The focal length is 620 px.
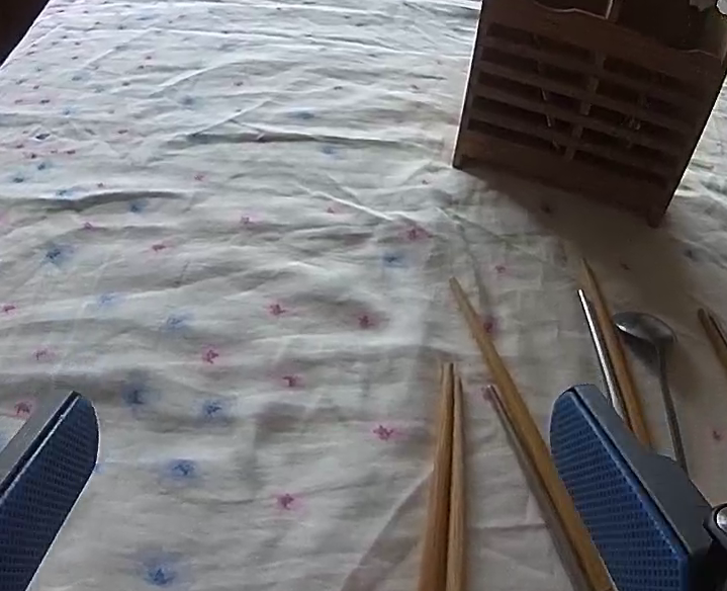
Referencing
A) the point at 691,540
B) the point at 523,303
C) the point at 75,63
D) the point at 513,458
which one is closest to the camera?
the point at 691,540

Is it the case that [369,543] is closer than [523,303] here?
Yes

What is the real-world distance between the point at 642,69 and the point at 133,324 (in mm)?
293

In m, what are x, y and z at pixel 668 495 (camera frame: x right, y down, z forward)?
(0.046, 0.031, 0.084)

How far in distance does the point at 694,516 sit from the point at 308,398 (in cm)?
18.2

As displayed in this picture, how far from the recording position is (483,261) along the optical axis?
0.319 meters

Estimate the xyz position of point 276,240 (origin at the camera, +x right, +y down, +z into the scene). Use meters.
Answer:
(-0.043, -0.027, 0.309)

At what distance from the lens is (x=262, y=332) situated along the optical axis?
26.7cm

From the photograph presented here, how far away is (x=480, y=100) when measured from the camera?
35.1 centimetres

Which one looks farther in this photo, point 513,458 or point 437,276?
point 437,276

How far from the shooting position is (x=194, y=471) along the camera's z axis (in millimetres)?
216

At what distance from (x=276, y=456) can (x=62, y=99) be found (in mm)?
306

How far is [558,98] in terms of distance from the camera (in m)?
0.335

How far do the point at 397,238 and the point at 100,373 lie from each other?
0.162m

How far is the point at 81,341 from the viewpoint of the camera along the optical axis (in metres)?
0.246

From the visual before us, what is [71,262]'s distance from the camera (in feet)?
0.914

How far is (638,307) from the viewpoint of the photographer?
311mm

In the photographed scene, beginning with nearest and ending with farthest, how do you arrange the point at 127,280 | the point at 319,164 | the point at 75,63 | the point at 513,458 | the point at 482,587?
the point at 482,587 < the point at 513,458 < the point at 127,280 < the point at 319,164 < the point at 75,63

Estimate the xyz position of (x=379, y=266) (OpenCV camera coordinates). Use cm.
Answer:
(0.8, -1.4, 30.5)

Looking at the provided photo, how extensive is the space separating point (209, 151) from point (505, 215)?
0.581ft

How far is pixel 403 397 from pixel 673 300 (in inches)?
6.83

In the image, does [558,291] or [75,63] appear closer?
[558,291]

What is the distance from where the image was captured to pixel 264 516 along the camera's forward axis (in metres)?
0.209
